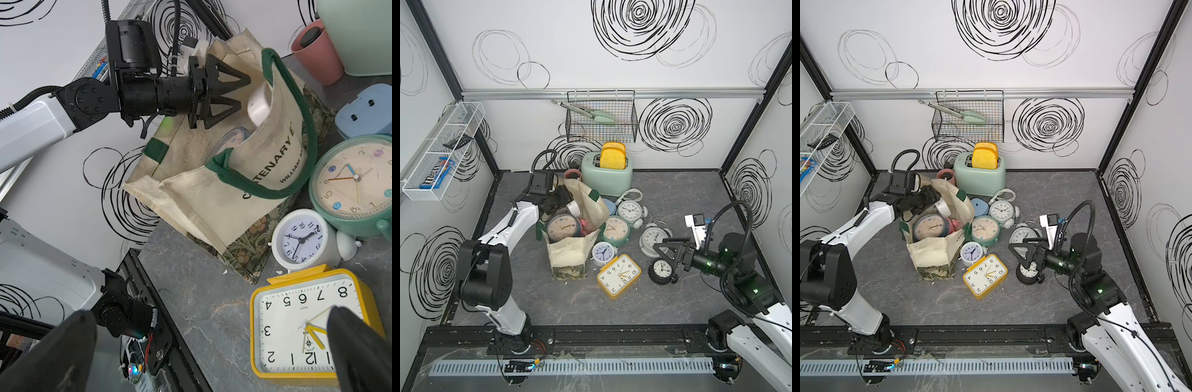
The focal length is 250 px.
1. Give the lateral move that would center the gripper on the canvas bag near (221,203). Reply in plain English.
To line the gripper up with the canvas bag near (221,203), it needs to move 1.1 cm right.
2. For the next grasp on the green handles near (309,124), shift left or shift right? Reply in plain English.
In the photo, the green handles near (309,124) are found to the right of the gripper.
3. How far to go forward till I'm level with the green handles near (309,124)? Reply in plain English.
The gripper's remaining advance to be level with the green handles near (309,124) is 28.9 cm.
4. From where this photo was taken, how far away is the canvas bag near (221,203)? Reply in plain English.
From the look of it, the canvas bag near (221,203) is 33.2 cm from the camera.
